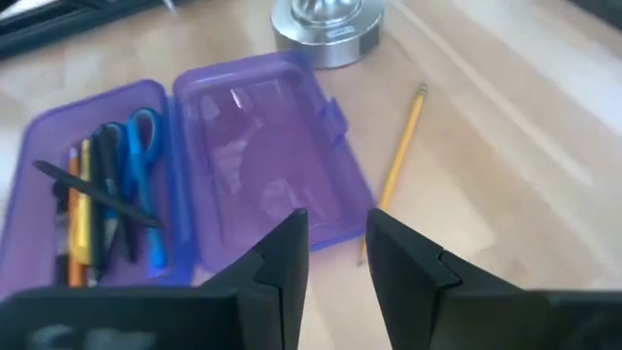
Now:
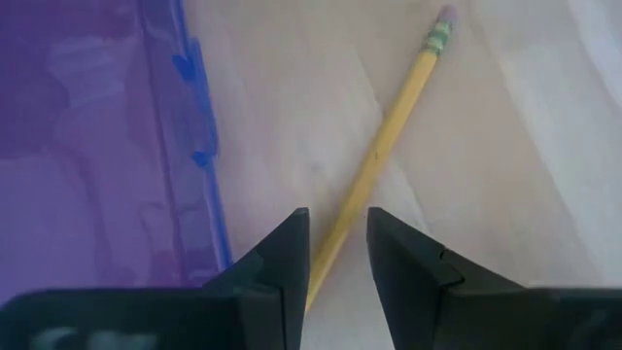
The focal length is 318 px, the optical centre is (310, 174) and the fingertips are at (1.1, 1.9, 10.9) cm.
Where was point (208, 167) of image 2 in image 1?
[343, 141]
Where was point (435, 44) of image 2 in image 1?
[423, 92]
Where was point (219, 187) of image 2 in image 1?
[355, 148]
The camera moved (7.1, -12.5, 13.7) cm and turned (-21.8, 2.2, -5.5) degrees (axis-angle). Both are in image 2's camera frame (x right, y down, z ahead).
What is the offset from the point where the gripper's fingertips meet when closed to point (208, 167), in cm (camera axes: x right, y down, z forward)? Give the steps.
In image 1: (343, 141)
Lens distortion: small
Without the rotation = (343, 141) rotated by (21.8, -2.2, 5.5) degrees = (343, 11)
Parallax in y = 11 − 167 = -156 px
Pixels from centre = 11 − 174 = -163 px
Depth = (focal length × move down − pixels from centre × move ahead) / parallax = (318 × (-12.5) − (-163) × 13.7) / (-156) = (-3975 − (-2233.1)) / (-156) = -1741.9 / (-156) = 11.2 cm
Right of the camera = (x − centre x) × depth / focal length = (208 − 310) × 11.2 / 318 = -3.6 cm
Down from the camera = (y − centre y) × depth / focal length = (167 − 174) × 11.2 / 318 = -0.2 cm
From the fingertips = (right, down, depth) − fingertips = (-3.6, -0.2, 11.2) − (1.1, 1.9, 10.9) = (-4.7, -2.1, 0.3) cm
Would closing now pinch that exact spot? no
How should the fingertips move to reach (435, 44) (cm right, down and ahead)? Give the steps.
In image 1: (423, 92)
Lens distortion: small
Without the rotation = (423, 92) rotated by (21.8, -2.2, 5.5) degrees = (444, -42)
Parallax in y = -42 − 44 = -86 px
Pixels from centre = -42 − 174 = -216 px
Depth = (focal length × move down − pixels from centre × move ahead) / parallax = (318 × (-12.5) − (-216) × 13.7) / (-86) = (-3975 − (-2959.2)) / (-86) = -1015.8 / (-86) = 11.8 cm
Right of the camera = (x − centre x) × depth / focal length = (435 − 310) × 11.8 / 318 = 4.6 cm
Down from the camera = (y − centre y) × depth / focal length = (44 − 174) × 11.8 / 318 = -4.8 cm
From the fingertips = (right, down, depth) − fingertips = (4.6, -4.8, 11.8) − (1.1, 1.9, 10.9) = (3.5, -6.7, 0.9) cm
Would closing now pinch that exact spot? no
